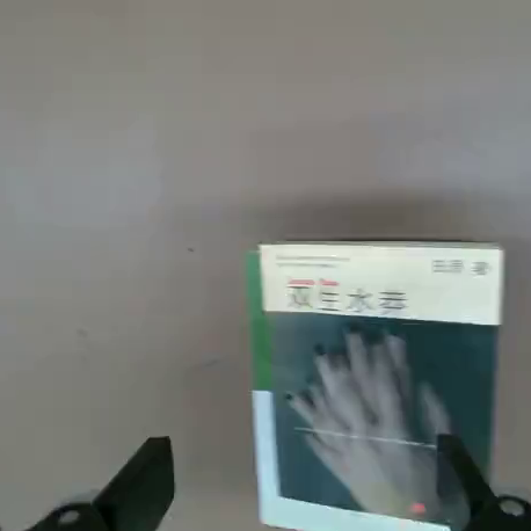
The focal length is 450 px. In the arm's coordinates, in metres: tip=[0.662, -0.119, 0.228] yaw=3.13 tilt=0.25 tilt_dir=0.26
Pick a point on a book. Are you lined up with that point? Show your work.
Book: at (373, 333)
Spot straight below the gripper: (377, 316)
Error right in the picture ≈ -0.002 m
Error up in the picture ≈ -0.013 m
Picture right, in the arm's axes = (cos(yaw), sin(yaw)) = (cos(3.13), sin(3.13)) = (-1.000, 0.012)
Picture up, in the arm's axes = (-sin(yaw), cos(yaw)) = (-0.012, -1.000)
Move = error right * picture right + error up * picture up = -0.002 * (-1.000, 0.012) + (-0.013) * (-0.012, -1.000) = (0.002, 0.013) m
New position = tip + move = (0.662, -0.119) + (0.002, 0.013) = (0.664, -0.106) m
Distance to move = sqrt(0.002^2 + 0.013^2) = 0.013 m
Lined up (within 0.02 m)? 0.013 < 0.02, so yes
